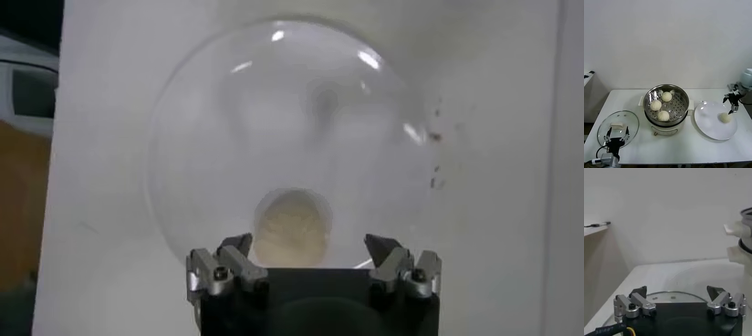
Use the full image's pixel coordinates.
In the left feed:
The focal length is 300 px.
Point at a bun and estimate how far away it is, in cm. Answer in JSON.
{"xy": [308, 244], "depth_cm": 34.9}
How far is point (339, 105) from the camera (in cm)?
35.7
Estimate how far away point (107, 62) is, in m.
0.349
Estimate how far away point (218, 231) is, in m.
0.349
